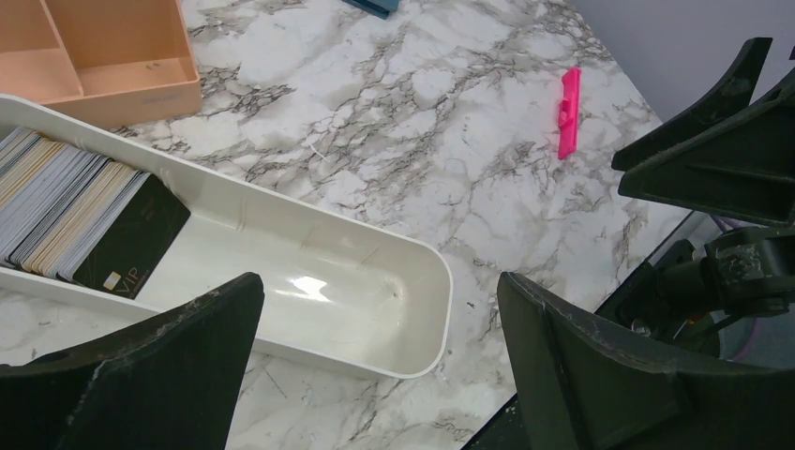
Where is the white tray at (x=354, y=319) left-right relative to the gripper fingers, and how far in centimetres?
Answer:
3.3cm to the left
